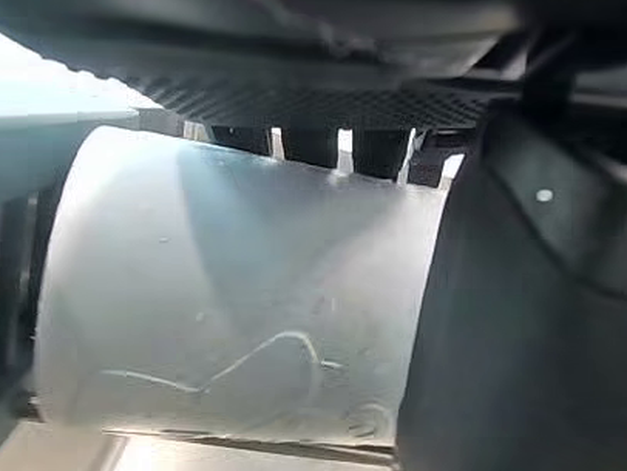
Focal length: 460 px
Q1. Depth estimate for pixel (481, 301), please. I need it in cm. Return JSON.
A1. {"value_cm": 5.4}

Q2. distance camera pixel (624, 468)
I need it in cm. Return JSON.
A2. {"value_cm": 4.7}

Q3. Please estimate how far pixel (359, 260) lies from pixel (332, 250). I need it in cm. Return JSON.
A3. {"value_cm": 0.5}

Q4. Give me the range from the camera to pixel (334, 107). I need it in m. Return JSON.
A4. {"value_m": 0.066}

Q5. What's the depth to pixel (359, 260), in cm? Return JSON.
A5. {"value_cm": 8.1}

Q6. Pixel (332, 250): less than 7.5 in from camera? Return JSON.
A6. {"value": true}

